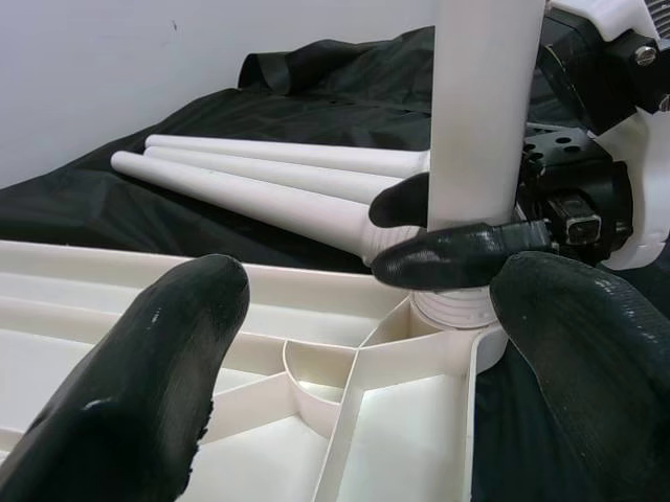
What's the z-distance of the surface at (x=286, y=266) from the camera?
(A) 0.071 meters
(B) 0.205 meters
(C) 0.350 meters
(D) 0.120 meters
C
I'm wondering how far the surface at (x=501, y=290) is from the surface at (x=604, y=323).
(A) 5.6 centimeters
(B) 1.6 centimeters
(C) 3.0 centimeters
C
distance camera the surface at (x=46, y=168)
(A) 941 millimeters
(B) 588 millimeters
B
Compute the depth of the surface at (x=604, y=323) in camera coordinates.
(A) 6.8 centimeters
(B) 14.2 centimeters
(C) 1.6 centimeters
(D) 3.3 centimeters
A
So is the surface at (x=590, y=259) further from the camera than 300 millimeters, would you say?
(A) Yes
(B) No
B
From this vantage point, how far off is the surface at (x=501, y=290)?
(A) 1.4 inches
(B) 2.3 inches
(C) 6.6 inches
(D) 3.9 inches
D
